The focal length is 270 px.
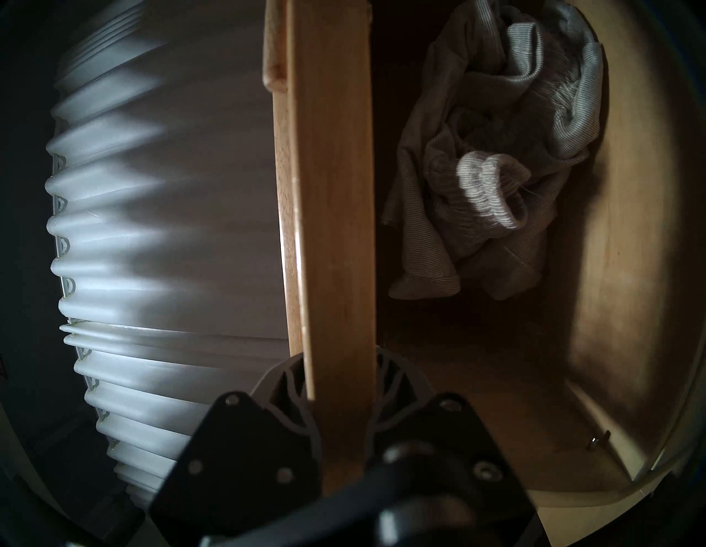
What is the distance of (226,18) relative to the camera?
2.794ft

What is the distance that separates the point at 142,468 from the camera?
4.606 feet

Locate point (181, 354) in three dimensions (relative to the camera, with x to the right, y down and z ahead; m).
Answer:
(-0.773, 0.381, 1.153)

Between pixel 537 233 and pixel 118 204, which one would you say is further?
pixel 118 204

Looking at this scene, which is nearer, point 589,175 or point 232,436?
point 232,436

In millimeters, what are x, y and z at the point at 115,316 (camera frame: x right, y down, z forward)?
(-1193, 226, 1202)

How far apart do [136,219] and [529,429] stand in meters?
1.474

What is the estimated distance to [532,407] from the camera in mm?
179

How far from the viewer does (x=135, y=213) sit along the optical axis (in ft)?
3.575

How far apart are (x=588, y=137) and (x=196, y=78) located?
129.2 cm

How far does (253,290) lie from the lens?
1.066m

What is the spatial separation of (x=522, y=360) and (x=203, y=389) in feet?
4.401

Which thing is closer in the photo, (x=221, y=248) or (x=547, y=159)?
(x=547, y=159)

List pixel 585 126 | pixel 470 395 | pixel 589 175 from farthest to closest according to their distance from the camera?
pixel 470 395 > pixel 589 175 > pixel 585 126

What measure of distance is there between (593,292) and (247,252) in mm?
1053

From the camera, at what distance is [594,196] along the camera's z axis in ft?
0.509

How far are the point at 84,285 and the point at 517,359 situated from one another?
1.868 metres

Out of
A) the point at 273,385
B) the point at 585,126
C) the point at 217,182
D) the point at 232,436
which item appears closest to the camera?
the point at 232,436

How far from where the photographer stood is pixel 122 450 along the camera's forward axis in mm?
1410

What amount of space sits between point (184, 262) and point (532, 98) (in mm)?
1256

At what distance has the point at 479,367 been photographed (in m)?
0.237

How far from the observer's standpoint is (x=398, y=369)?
3.80 inches

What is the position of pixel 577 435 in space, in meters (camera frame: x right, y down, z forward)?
(0.152, 0.109, 0.144)
